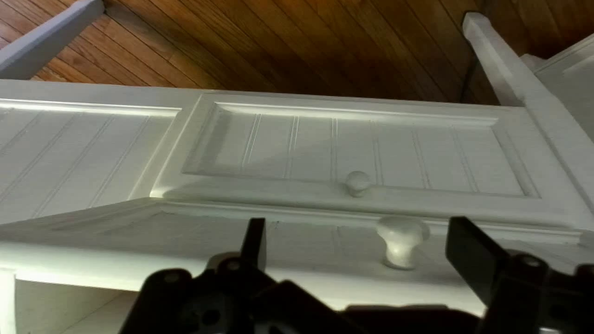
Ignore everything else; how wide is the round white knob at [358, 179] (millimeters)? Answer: 25mm
